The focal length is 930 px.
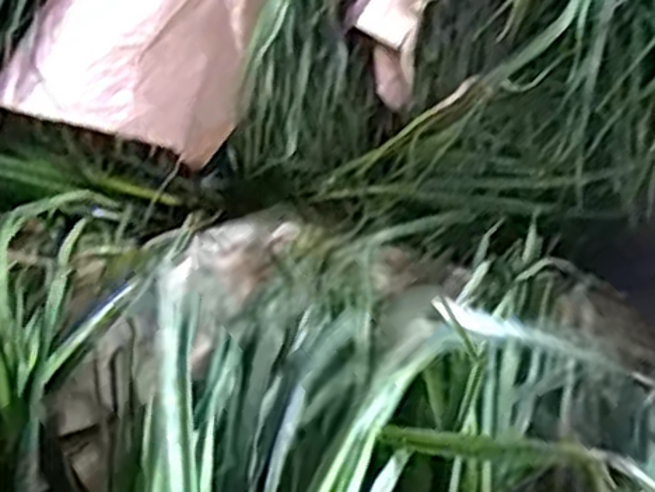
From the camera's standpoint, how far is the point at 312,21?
999 mm

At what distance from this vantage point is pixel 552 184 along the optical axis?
0.960 meters

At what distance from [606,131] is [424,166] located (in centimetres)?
18.5

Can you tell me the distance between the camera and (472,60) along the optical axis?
3.196 feet

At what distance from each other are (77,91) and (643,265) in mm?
608

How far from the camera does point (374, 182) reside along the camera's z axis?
101.0cm

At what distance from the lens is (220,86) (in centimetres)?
104.8

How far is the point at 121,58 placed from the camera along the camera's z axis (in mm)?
1020

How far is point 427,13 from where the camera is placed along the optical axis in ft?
3.298

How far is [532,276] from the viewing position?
0.778 metres

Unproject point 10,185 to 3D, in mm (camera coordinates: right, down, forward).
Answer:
(-370, -72, 1064)

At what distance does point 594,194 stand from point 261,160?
351 millimetres

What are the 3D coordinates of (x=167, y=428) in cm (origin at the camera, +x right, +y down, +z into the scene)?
(-8.2, 9.0, 47.8)

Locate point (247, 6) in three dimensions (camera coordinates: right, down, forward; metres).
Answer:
(-0.092, -0.274, 1.032)

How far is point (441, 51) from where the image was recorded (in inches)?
39.45
